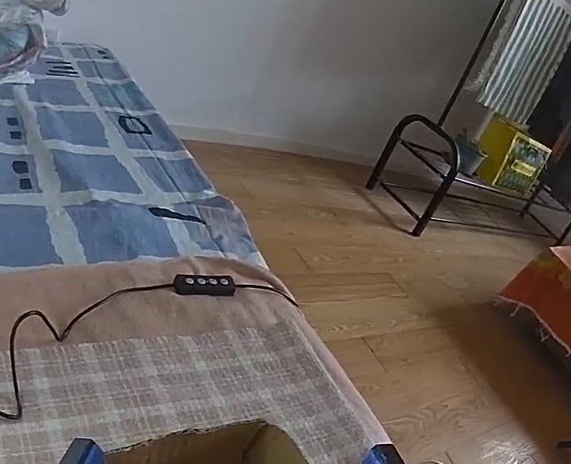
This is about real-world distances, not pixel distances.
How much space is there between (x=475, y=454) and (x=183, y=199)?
814 mm

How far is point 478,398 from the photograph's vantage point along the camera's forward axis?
113.6cm

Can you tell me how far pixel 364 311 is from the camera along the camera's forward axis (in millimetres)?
1244

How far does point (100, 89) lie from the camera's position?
1.007 meters

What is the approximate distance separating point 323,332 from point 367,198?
91.4cm

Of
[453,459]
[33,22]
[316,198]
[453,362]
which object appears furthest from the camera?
[316,198]

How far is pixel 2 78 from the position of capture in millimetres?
853

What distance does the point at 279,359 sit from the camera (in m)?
0.476

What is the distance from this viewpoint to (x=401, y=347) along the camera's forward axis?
117.5 cm

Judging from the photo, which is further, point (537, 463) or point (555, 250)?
point (555, 250)

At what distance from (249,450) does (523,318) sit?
1.458 meters

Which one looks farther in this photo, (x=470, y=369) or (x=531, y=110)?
(x=531, y=110)

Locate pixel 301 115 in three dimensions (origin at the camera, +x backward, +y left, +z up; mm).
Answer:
(-1905, -70, 458)

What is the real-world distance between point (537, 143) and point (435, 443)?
5.130 feet

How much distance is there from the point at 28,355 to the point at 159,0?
130.0 cm

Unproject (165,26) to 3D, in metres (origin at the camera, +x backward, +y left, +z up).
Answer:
(-1.430, 0.351, 0.657)

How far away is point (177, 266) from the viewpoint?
0.541 meters

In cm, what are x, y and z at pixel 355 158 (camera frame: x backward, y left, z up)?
(-219.2, -31.4, 33.6)

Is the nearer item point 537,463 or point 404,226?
point 537,463

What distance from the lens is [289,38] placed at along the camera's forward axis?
1.664m

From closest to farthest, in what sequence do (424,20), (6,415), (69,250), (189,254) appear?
(6,415), (69,250), (189,254), (424,20)

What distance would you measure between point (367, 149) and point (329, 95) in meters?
0.370

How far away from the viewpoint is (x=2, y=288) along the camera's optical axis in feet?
1.342
